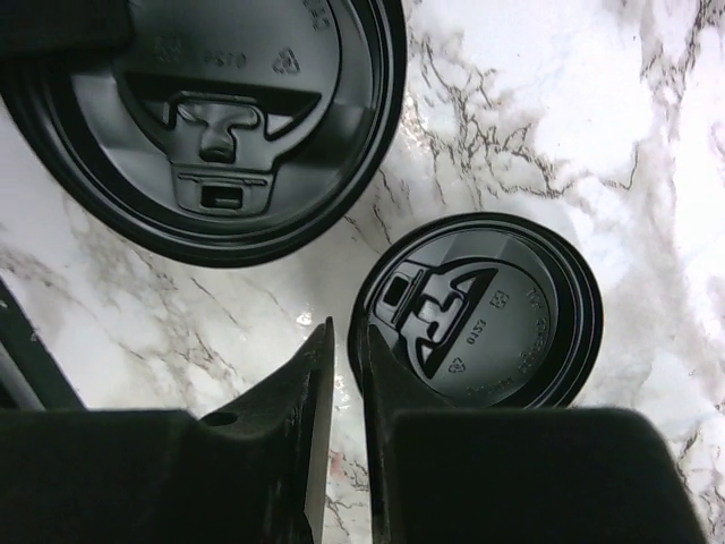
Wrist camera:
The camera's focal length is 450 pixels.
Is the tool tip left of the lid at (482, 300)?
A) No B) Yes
B
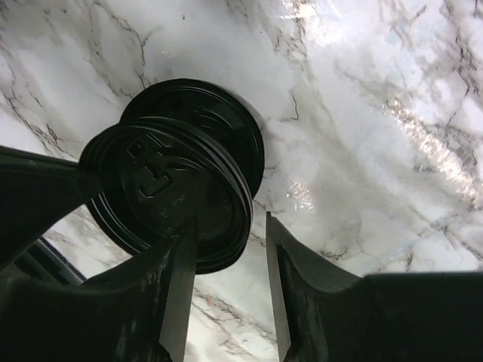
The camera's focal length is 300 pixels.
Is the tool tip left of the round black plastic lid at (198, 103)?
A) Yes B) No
B
